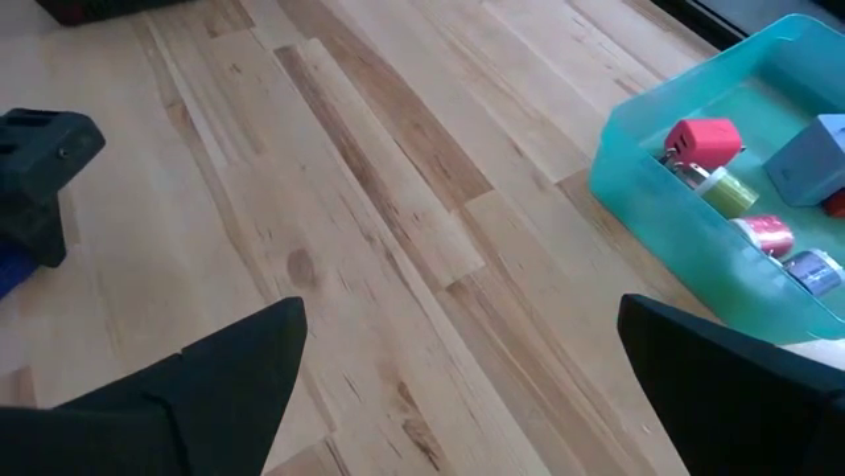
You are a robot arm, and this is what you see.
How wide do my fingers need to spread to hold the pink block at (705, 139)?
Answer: Something like 37 millimetres.
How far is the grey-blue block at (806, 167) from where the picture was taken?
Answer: Roughly 324 millimetres from the viewpoint.
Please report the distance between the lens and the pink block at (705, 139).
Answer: Close to 325 millimetres.
